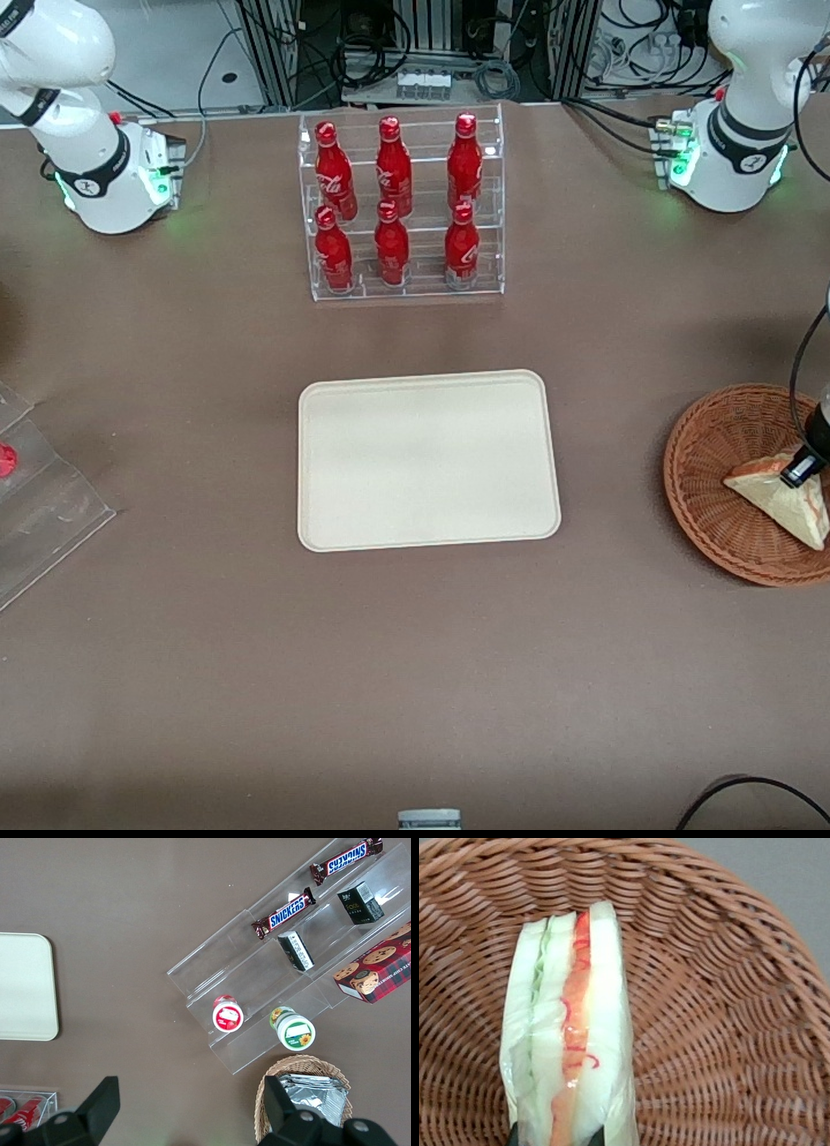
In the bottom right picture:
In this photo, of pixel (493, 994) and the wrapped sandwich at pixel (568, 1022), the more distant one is pixel (493, 994).
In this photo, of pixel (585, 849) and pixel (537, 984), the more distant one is pixel (585, 849).
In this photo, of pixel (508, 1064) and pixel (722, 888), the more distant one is pixel (722, 888).
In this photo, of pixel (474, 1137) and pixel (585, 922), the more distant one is pixel (474, 1137).
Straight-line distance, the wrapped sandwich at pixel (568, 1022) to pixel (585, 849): 8.8 cm.
